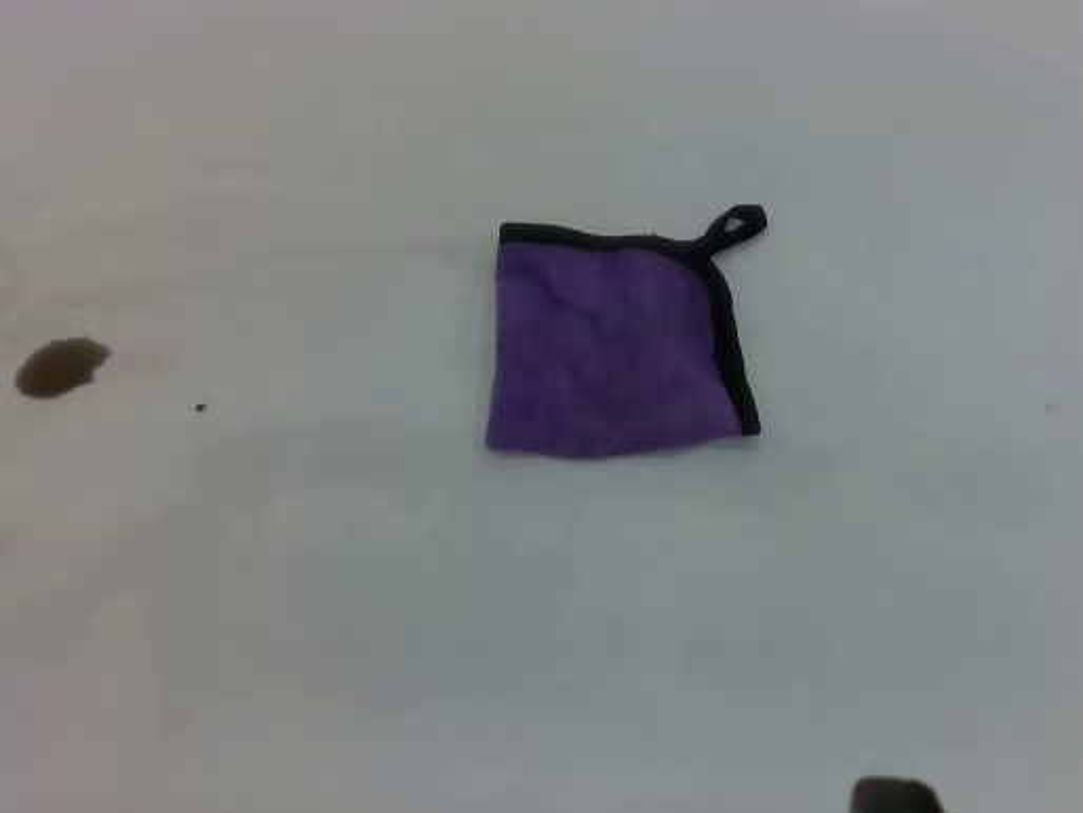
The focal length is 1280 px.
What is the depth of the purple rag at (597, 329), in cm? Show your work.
Actual span ≈ 10.6 cm
Opposite edges: (499, 326), (737, 334)
Span in the image = √((737 − 499)² + (334 − 326)²) = 238 px
Distance from the camera = focal length × actual span / span in the image = 1280 × 10.6 / 238 = 57.0 cm
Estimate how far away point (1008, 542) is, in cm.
53.4
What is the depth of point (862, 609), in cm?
51.8
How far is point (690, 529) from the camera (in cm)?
53.4
